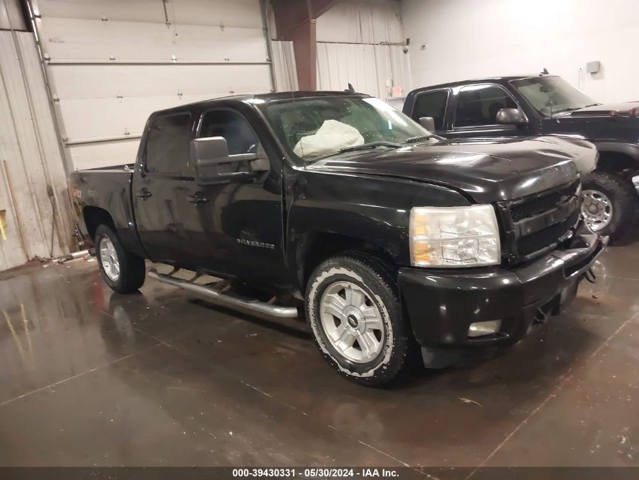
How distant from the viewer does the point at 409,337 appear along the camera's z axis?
2764 mm

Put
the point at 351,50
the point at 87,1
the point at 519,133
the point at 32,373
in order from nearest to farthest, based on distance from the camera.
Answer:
the point at 32,373 → the point at 519,133 → the point at 87,1 → the point at 351,50

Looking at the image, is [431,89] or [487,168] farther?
[431,89]

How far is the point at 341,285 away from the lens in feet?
9.75

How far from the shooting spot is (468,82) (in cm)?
624

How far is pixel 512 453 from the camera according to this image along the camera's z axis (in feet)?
7.74

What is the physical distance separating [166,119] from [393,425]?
3.15 m

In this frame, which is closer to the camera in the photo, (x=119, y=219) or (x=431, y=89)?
(x=119, y=219)

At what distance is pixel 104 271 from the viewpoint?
5584mm

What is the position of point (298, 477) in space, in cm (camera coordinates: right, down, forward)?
(-10, 111, 237)

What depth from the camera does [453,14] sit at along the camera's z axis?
37.4 feet

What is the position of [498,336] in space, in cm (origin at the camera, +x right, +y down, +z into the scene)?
(91, 49, 258)

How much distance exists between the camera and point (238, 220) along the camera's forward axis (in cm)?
356

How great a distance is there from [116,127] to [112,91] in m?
0.56

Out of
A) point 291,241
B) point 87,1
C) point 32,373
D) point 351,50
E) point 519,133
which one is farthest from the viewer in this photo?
point 351,50

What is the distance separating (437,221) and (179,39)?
7.66 metres

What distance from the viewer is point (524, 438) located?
2.45 metres

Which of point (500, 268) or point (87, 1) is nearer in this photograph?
point (500, 268)

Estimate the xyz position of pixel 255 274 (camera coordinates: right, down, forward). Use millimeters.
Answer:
(-460, 245, 3634)

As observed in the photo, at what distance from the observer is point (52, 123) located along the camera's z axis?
7.41m

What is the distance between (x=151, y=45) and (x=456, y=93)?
512 cm

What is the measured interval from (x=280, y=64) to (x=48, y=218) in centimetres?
522

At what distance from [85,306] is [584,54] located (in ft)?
31.2
